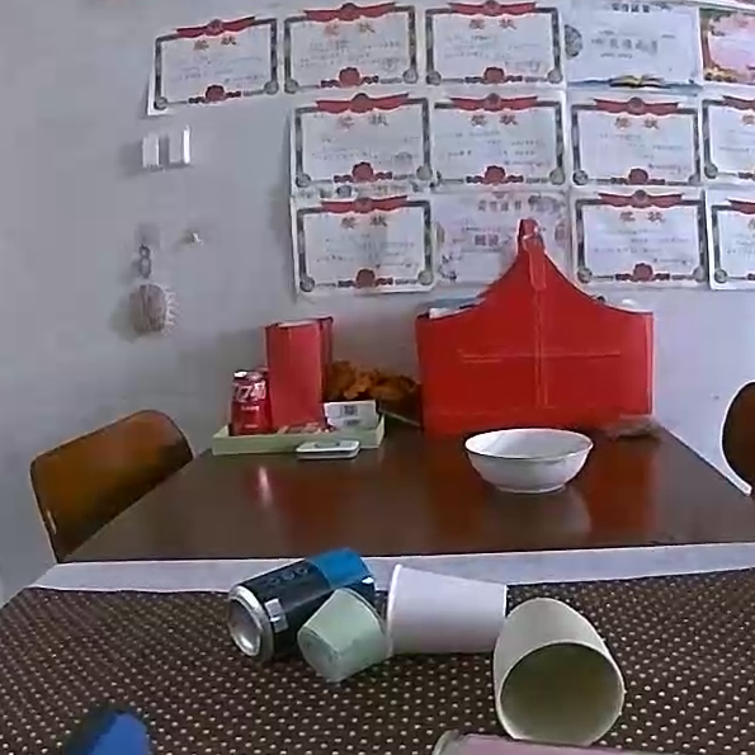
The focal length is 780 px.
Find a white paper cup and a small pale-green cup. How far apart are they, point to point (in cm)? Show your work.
White paper cup: at (447, 610), depth ≈ 59.2 cm
Small pale-green cup: at (343, 636), depth ≈ 56.4 cm
Difference in the image plane ≈ 7.7 cm
Depth difference = 59.2 − 56.4 = 2.8 cm
Distance = √(difference in the image plane² + depth difference²) = √(7.7² + 2.8²) = 8.2 cm
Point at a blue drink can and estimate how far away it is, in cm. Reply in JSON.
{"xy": [292, 602], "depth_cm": 60.6}
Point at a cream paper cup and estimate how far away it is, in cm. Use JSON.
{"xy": [555, 674], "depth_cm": 53.4}
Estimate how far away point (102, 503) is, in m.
1.12
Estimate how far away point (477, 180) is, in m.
1.48
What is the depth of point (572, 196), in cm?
149.4
